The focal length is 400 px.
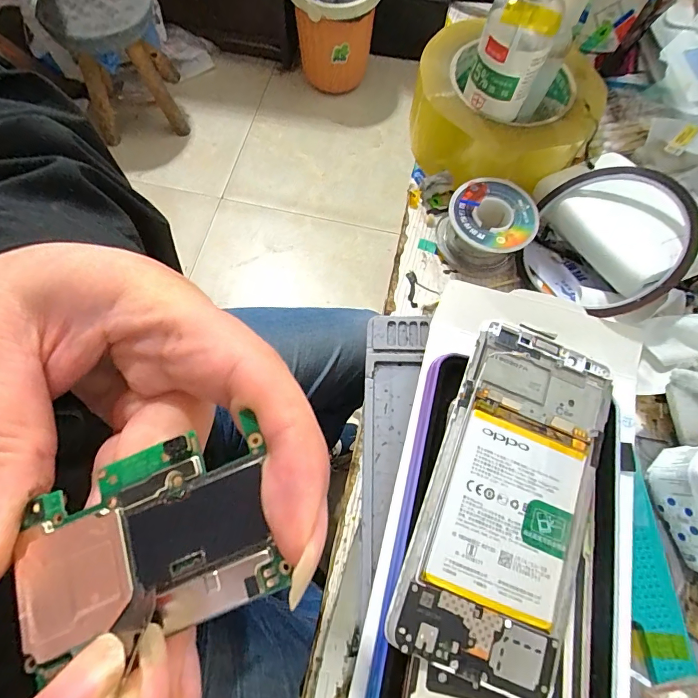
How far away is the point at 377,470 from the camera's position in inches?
8.41

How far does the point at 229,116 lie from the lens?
1.325 m

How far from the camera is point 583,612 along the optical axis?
0.177 metres

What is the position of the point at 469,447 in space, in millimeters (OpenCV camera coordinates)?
(56, 46, 186)

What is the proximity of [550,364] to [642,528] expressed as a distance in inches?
3.78

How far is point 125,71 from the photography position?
106.2 centimetres

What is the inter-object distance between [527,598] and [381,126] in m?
1.533

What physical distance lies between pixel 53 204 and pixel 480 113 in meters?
0.243

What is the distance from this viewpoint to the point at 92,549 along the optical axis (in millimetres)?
92

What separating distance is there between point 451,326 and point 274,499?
17.8cm

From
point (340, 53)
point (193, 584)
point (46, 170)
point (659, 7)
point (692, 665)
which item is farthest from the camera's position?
point (340, 53)

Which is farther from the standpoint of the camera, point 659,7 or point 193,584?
point 659,7

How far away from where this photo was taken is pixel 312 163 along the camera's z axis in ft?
4.134

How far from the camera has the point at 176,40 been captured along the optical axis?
4.262 ft

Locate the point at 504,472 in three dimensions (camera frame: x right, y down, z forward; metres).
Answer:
(0.072, 0.057, 0.185)

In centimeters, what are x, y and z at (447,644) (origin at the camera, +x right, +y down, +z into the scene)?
(4.0, 12.1, 16.3)

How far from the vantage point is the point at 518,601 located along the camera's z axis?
0.170 meters

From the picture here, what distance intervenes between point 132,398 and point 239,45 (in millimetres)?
1694

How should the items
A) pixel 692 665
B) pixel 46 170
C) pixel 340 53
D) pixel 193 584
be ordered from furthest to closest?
1. pixel 340 53
2. pixel 692 665
3. pixel 46 170
4. pixel 193 584

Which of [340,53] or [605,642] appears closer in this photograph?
[605,642]

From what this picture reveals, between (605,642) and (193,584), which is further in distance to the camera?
(605,642)

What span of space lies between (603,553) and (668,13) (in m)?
0.397

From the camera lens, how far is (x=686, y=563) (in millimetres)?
200
